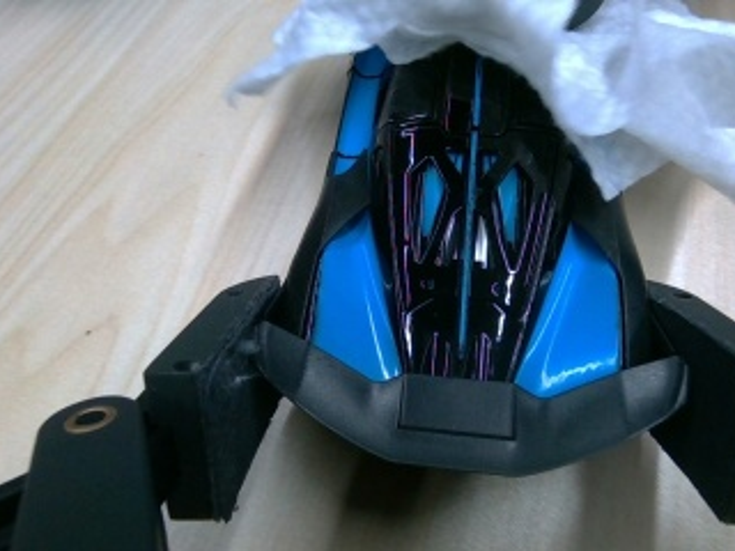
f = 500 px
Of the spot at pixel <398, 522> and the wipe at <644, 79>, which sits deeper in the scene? the spot at pixel <398, 522>
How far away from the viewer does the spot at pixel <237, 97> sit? 0.159m
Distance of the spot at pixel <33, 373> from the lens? 0.123m
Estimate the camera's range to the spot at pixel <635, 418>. 0.064m
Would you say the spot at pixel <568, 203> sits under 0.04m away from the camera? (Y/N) N
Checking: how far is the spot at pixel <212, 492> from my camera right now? 0.068m
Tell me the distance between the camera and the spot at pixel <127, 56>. 0.177m
